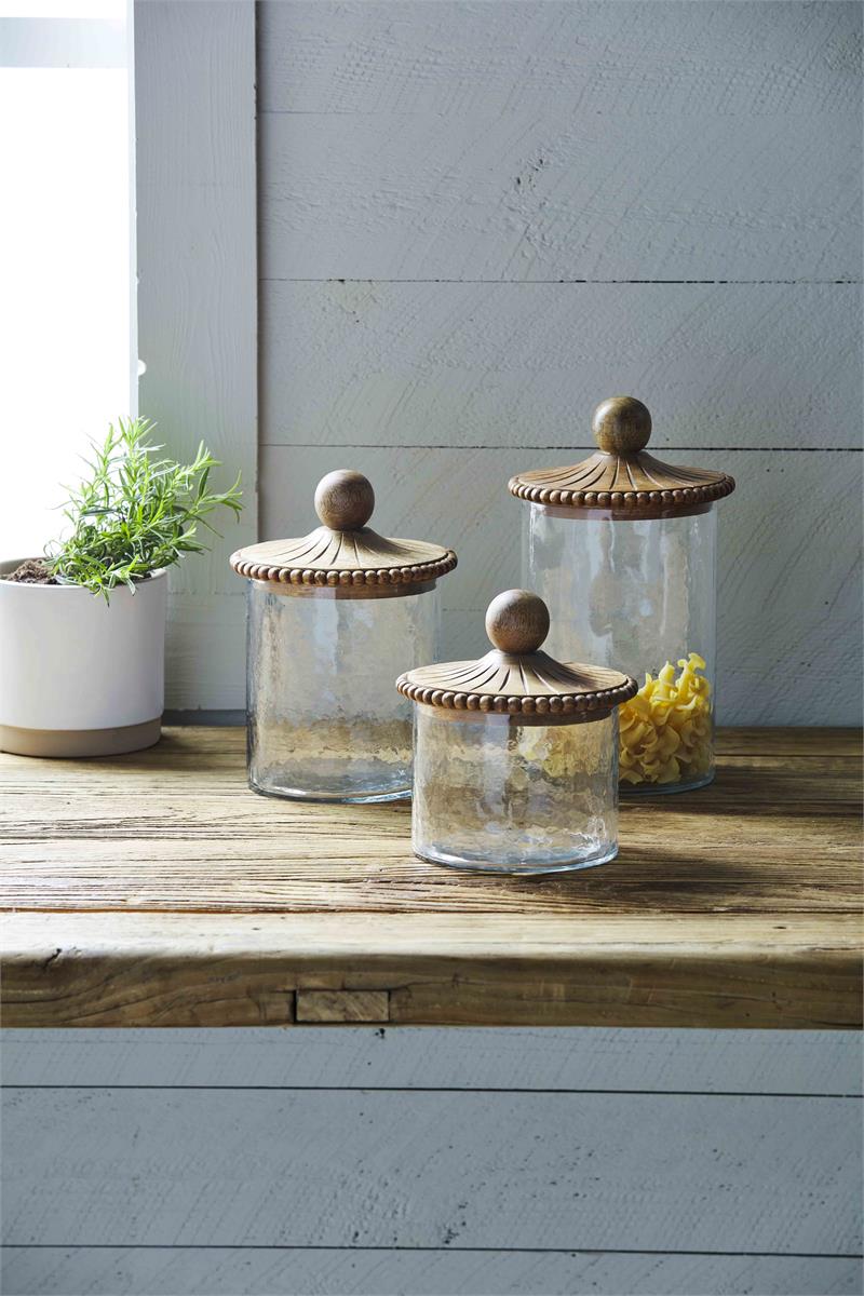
The rosemary plant has a depth from the camera of 1.75 m.
The true width of the rosemary plant is 0.15 m.
The distance from the camera to the wooden lid at <518, 673> is 1.49 m.
The glass canister at <634, 588> appears at a camera distance of 1.69 m.
The actual length of the glass canister at <634, 588> is close to 0.29 m.
